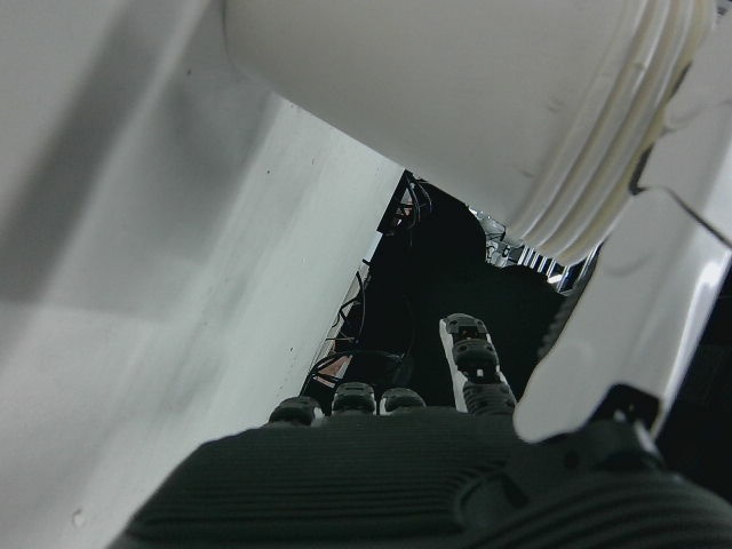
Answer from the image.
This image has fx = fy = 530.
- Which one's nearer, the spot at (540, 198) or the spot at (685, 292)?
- Pretty sure it's the spot at (685, 292).
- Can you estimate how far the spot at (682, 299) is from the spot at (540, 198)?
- Close to 7 centimetres.
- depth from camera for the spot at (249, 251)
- It's 26 centimetres away.
